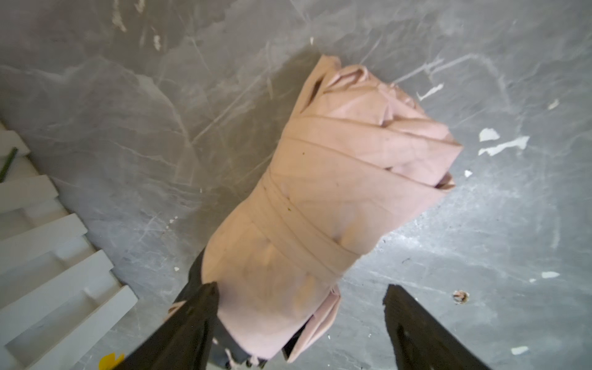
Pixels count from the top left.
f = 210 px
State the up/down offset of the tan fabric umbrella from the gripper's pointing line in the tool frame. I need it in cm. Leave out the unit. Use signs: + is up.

5.4

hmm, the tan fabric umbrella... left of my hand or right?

right

